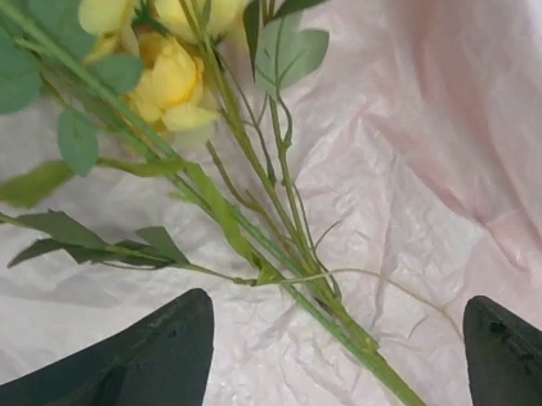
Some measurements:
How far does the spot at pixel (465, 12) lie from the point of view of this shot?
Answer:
0.266 metres
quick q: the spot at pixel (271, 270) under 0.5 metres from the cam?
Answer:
yep
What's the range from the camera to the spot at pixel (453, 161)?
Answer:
0.338 metres
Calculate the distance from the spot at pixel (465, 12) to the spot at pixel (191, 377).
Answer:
0.222 metres
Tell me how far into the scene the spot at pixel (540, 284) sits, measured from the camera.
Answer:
0.353 metres
